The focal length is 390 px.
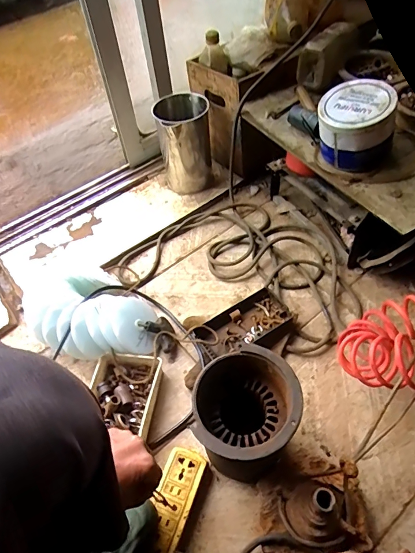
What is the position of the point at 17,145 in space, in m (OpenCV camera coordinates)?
(-0.542, -0.374, 1.120)

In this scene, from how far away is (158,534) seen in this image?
549mm

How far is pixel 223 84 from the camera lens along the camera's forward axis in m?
0.917

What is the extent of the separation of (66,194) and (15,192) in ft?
0.444

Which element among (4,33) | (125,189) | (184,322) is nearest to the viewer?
(184,322)

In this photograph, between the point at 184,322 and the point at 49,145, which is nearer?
the point at 184,322

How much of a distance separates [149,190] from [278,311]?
1.667ft

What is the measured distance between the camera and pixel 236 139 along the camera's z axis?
913 mm

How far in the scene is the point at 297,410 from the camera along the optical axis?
19.19 inches

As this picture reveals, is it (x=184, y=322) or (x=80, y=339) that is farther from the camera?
(x=184, y=322)

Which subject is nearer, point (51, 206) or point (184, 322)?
point (184, 322)

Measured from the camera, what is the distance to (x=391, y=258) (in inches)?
29.51

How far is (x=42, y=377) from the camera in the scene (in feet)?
0.687

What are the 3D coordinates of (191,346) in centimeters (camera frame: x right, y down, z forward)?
(-3.2, 13.4, 75.9)

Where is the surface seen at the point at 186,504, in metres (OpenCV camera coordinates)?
(-0.031, 0.332, 0.572)

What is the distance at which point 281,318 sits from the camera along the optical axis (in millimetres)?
760

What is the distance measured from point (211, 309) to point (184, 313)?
57 millimetres

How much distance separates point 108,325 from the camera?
709mm

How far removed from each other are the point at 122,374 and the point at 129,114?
65.8 cm

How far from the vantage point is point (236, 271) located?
86.9 cm

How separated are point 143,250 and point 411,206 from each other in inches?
22.15

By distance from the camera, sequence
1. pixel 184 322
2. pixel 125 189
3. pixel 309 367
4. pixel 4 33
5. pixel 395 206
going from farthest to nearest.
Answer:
pixel 4 33, pixel 125 189, pixel 184 322, pixel 309 367, pixel 395 206

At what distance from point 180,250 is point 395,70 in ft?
2.037
